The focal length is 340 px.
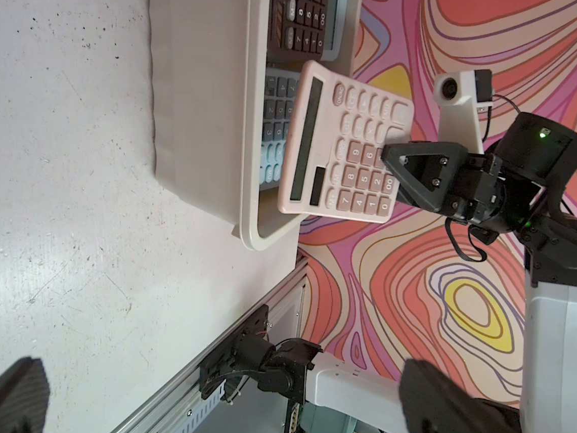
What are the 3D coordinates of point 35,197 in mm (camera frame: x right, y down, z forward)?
(-204, -14, 247)

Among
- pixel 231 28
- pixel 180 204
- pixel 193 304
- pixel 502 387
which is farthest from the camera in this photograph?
pixel 502 387

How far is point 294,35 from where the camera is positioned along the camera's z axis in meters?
0.30

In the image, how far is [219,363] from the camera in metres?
0.57

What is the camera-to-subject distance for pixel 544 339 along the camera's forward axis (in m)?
0.43

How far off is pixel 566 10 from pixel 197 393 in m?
0.80

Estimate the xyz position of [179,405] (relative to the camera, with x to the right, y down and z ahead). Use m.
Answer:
(-0.166, 0.262, 0.510)

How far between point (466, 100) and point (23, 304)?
0.46 meters

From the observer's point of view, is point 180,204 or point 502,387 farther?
point 502,387

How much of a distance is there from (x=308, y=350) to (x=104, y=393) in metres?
0.31

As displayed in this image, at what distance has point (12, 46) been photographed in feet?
0.68

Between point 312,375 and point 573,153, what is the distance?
1.378 feet

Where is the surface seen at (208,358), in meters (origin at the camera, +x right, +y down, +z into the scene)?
(-0.131, 0.209, 0.545)

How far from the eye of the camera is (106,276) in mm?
332

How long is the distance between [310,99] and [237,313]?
423mm

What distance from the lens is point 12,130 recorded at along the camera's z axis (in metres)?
0.22

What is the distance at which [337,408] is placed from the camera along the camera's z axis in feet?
1.78

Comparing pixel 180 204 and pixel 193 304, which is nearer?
pixel 180 204

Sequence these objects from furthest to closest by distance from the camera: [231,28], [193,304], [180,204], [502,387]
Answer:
[502,387]
[193,304]
[180,204]
[231,28]

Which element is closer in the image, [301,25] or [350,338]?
[301,25]

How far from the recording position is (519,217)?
1.384 ft

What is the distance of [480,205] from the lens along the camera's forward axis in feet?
1.21

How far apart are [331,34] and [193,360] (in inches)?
18.18
